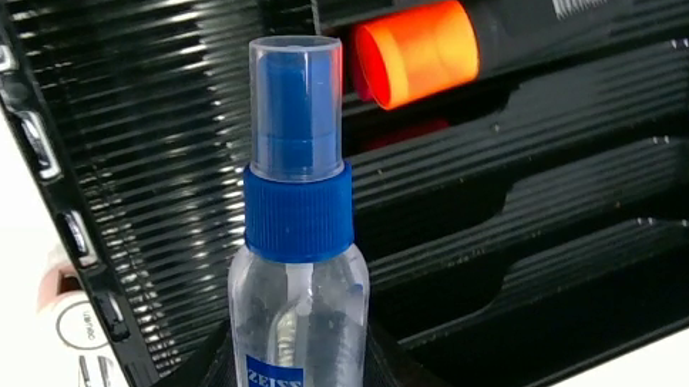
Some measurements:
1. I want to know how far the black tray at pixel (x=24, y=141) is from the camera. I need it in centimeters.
Maybe 13.5 cm.
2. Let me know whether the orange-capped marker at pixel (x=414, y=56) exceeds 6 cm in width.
No
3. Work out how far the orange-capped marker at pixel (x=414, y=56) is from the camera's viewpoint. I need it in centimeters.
It's about 16.9 cm away.
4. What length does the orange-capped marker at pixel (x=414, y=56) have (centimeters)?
Probably 4.1 cm.
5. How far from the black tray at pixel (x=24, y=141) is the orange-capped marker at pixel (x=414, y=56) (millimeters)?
About 111 mm, straight-line.
